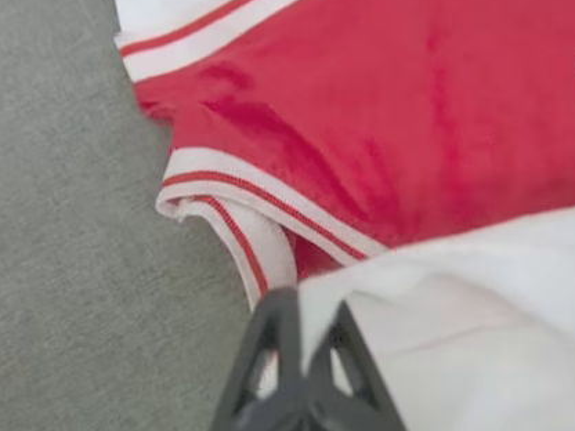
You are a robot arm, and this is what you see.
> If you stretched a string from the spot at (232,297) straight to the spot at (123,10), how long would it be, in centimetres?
12.1
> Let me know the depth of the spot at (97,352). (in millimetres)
226
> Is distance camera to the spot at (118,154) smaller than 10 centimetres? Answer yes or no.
No
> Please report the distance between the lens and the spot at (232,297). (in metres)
0.223
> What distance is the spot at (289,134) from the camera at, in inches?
9.3
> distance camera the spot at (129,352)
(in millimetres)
224
